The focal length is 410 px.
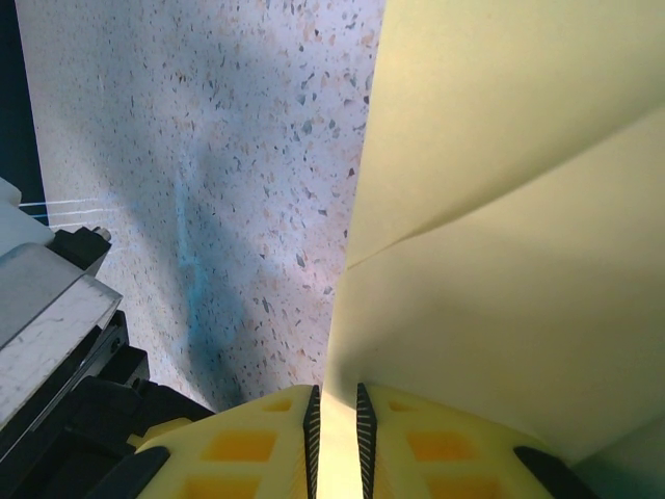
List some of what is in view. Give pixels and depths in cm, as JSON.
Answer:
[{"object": "paper", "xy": [499, 260], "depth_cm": 6.3}]

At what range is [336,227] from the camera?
9.8 cm

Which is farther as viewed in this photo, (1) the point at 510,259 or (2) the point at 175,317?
(2) the point at 175,317

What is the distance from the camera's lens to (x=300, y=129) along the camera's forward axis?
10.2 centimetres

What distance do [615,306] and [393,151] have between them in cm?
4.3

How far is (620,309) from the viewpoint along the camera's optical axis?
0.052 meters

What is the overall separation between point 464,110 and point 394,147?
1.6 centimetres

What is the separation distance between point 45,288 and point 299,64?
0.075 meters

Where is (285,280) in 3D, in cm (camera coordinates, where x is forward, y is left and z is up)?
(11.9, 1.4, -0.8)

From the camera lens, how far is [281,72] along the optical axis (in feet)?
0.342

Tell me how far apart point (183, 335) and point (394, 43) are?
0.555 feet

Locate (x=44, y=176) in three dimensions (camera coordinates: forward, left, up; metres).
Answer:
(0.511, 0.368, 0.098)

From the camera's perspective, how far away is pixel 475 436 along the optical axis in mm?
66

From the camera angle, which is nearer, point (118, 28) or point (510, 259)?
point (510, 259)

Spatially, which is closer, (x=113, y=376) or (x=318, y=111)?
(x=318, y=111)

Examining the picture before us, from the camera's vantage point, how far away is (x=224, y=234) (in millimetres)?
144

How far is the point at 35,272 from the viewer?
0.271ft

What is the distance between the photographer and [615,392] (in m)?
0.054
